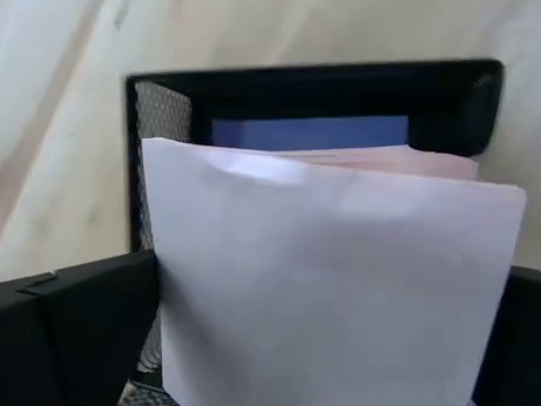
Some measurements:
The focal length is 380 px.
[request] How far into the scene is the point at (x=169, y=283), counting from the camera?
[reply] approx. 10.1 cm
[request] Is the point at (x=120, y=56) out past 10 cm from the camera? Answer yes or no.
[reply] yes
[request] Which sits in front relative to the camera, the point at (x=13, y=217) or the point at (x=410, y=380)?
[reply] the point at (x=410, y=380)
